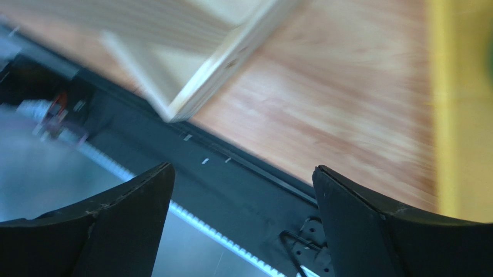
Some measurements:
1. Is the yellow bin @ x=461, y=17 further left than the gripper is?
no
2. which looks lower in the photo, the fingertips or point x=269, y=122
the fingertips
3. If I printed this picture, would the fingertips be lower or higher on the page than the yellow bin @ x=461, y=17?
lower
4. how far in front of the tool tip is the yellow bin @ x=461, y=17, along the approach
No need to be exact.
0.16 metres
